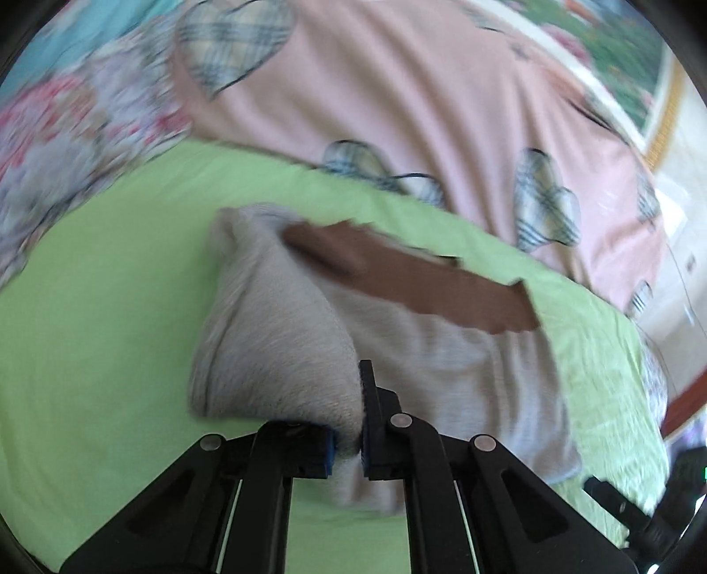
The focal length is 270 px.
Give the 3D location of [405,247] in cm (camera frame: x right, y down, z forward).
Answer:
(6.9, -5.9, 32.0)

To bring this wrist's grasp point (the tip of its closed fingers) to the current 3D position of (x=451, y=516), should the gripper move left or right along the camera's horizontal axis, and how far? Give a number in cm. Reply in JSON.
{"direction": "right", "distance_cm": 2.2}

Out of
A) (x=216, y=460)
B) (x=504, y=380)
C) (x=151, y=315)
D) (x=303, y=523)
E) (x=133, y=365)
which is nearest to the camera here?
(x=216, y=460)

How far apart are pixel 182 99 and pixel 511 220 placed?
0.60m

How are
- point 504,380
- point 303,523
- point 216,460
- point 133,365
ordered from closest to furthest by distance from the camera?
point 216,460 → point 303,523 → point 133,365 → point 504,380

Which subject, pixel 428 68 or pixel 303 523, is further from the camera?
pixel 428 68

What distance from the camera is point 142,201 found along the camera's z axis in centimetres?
24.4

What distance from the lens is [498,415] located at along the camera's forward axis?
199 millimetres

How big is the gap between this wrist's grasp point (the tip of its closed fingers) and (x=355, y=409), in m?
0.05

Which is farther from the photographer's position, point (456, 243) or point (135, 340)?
point (456, 243)

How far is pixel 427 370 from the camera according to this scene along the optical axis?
21.1 centimetres

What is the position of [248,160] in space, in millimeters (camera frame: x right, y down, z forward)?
(-141, -193, 334)

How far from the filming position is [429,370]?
0.21 m

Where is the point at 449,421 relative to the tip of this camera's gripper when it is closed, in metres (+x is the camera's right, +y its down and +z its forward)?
(0.076, 0.059, 0.047)

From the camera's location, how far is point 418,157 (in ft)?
1.17

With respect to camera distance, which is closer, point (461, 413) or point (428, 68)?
point (461, 413)

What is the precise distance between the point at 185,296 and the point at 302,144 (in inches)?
11.22

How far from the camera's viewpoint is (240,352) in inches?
3.61

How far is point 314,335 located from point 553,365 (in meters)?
0.35

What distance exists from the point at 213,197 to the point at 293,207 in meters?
0.10

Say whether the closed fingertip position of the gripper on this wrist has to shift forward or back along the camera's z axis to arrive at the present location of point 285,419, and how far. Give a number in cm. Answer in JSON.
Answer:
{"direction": "back", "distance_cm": 5.3}

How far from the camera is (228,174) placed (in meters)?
0.31

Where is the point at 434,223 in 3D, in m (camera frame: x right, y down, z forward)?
(0.128, -0.109, 0.383)

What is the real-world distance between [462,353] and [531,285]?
27.7 cm

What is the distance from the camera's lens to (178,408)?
0.15 meters

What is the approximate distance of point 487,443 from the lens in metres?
0.06

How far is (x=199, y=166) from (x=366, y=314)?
0.30 metres
